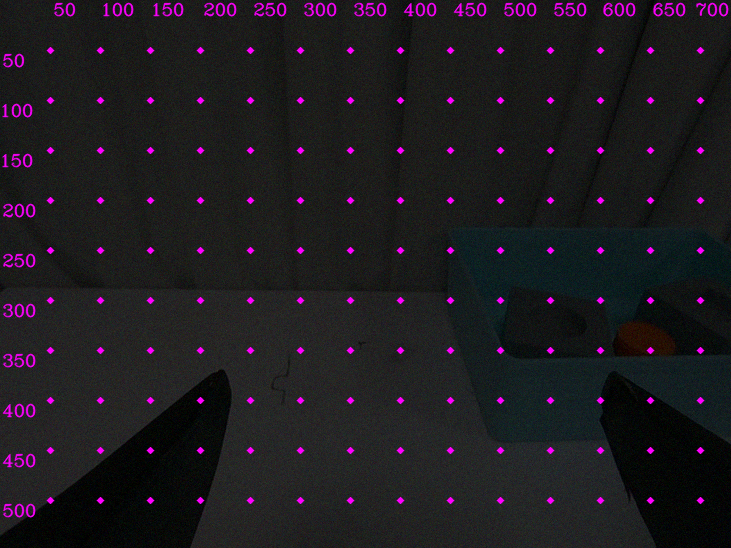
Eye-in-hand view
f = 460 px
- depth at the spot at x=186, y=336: 524 millimetres
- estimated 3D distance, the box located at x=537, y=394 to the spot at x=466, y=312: 123 millimetres
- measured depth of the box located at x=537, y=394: 362 millimetres
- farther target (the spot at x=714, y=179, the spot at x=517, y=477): the spot at x=714, y=179
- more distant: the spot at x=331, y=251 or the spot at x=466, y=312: the spot at x=331, y=251
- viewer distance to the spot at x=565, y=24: 432 millimetres
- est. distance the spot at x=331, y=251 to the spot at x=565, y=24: 342 millimetres
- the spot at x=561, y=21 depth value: 430 millimetres
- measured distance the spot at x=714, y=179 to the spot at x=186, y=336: 630 millimetres
